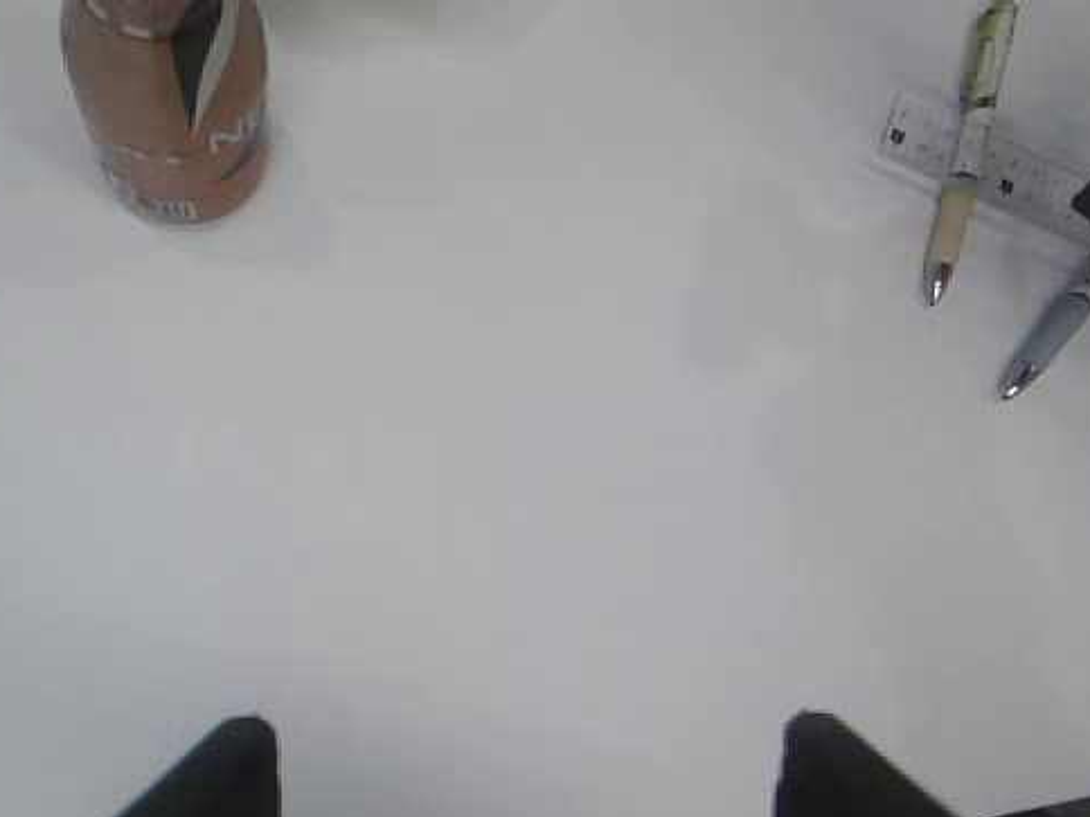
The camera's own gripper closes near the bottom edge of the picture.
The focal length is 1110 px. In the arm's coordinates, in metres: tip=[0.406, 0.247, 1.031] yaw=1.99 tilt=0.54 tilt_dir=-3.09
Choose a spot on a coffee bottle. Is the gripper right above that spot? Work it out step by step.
Coffee bottle: at (165, 73)
Going straight down, the gripper lands at: (358, 695)
Gap right in the picture: about -0.062 m
Gap up in the picture: about 0.169 m
Picture right, in the arm's axes = (cos(yaw), sin(yaw)) = (cos(1.99), sin(1.99)) = (-0.407, 0.913)
Picture up, in the arm's axes = (-sin(yaw), cos(yaw)) = (-0.913, -0.407)
Move = gap right * picture right + gap up * picture up = -0.062 * (-0.407, 0.913) + 0.169 * (-0.913, -0.407) = (-0.129, -0.125) m
New position = tip + move = (0.406, 0.247) + (-0.129, -0.125) = (0.277, 0.122) m
Length of the move = sqrt((-0.129)^2 + (-0.125)^2) = 0.180 m
Lined up (within 0.02 m)? 0.180 >= 0.02, so no
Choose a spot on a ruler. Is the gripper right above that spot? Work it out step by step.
Ruler: at (1028, 185)
Going straight down, the gripper lands at: (358, 695)
Gap right in the picture: about 0.276 m
Gap up in the picture: about 0.212 m
Picture right, in the arm's axes = (cos(yaw), sin(yaw)) = (cos(1.99), sin(1.99)) = (-0.407, 0.913)
Picture up, in the arm's axes = (-sin(yaw), cos(yaw)) = (-0.913, -0.407)
Move = gap right * picture right + gap up * picture up = 0.276 * (-0.407, 0.913) + 0.212 * (-0.913, -0.407) = (-0.306, 0.166) m
New position = tip + move = (0.406, 0.247) + (-0.306, 0.166) = (0.100, 0.413) m
Length of the move = sqrt((-0.306)^2 + 0.166^2) = 0.348 m
Lined up (within 0.02 m)? 0.348 >= 0.02, so no
